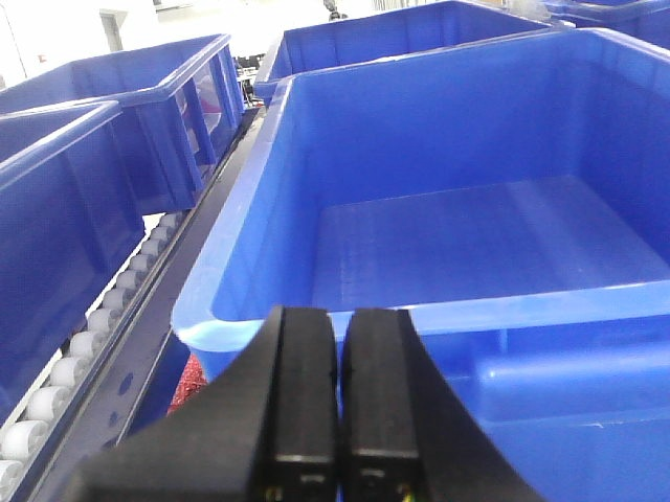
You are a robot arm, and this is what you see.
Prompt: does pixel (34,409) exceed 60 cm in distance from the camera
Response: No

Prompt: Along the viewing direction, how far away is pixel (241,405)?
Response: 8.0 cm

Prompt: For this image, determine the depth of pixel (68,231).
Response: 49.1 cm

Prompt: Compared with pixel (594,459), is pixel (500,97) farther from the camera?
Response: Yes

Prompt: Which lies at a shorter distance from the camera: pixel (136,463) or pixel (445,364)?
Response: Pixel (136,463)

